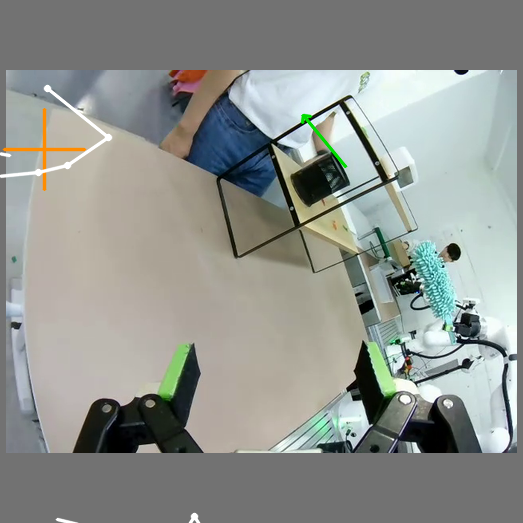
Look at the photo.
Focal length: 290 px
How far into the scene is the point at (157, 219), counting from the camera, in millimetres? 470mm
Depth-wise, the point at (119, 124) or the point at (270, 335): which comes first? The point at (270, 335)
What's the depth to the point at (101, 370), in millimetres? 289mm
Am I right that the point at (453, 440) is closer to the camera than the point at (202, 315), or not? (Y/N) Y
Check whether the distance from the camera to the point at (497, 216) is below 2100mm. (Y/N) N
